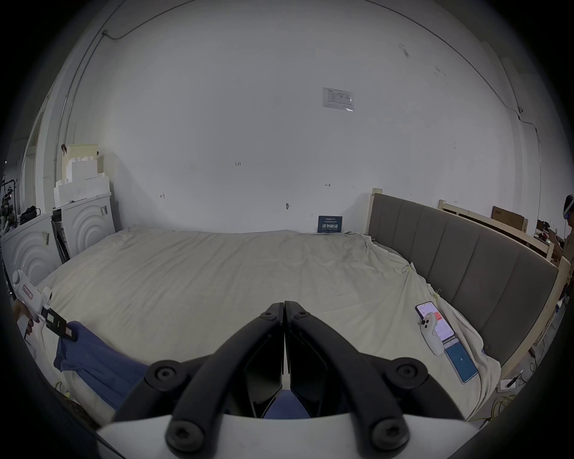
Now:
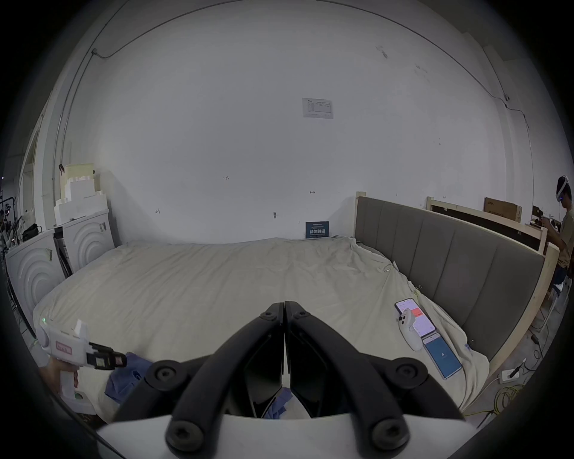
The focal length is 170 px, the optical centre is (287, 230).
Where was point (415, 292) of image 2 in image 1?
[435, 295]
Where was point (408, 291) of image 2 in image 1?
[428, 294]
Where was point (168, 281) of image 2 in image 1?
[171, 271]
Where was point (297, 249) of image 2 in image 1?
[310, 244]
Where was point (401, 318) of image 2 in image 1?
[424, 322]
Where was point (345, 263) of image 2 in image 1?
[362, 261]
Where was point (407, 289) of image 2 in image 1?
[427, 292]
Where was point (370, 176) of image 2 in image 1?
[386, 174]
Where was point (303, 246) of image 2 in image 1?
[317, 241]
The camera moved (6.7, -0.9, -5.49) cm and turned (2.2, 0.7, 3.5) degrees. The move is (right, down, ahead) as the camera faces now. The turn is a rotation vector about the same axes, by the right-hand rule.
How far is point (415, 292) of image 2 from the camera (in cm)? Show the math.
Same point in image 1: (435, 295)
Lens distortion: too large to triangulate
Depth ≈ 47.4 cm
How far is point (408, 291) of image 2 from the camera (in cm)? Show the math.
Same point in image 1: (428, 294)
Lens distortion: too large to triangulate
Depth ≈ 49.7 cm
